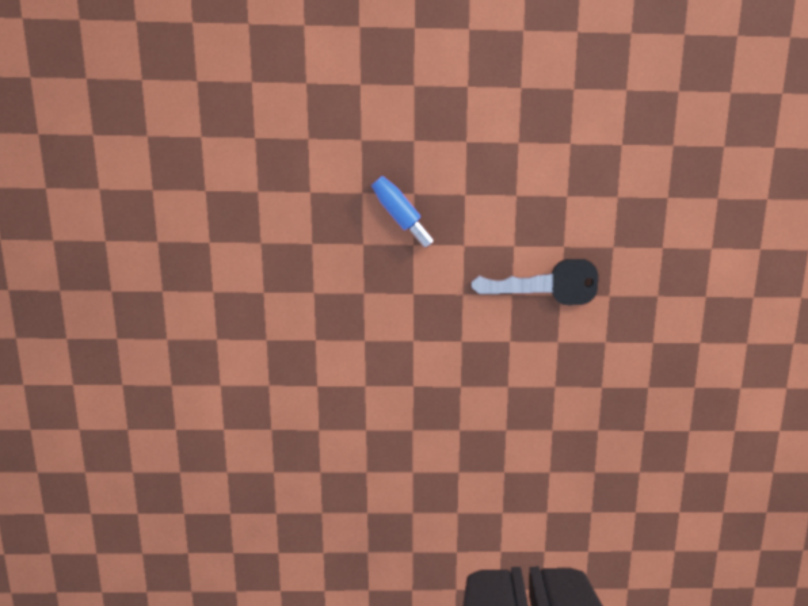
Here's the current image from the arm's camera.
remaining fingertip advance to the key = 8.0 inches
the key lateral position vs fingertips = right 1.5 inches
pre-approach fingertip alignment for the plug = left 0.9 inches; up 1.0 inches
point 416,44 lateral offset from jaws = left 0.7 inches
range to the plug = 10.8 inches
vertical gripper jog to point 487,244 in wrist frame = up 0.5 inches
